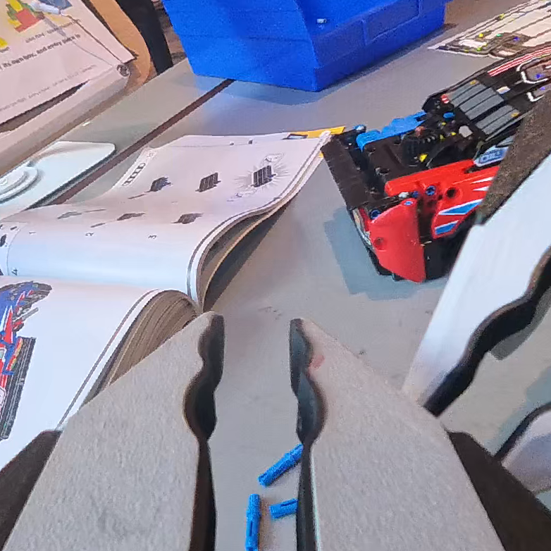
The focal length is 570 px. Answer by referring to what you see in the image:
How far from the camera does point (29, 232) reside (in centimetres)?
40.2

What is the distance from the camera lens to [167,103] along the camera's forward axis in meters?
0.74

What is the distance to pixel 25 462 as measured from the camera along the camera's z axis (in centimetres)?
8.3

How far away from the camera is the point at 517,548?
2.77 inches

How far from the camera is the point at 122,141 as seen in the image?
663 millimetres

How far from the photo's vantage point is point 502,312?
14.6 centimetres
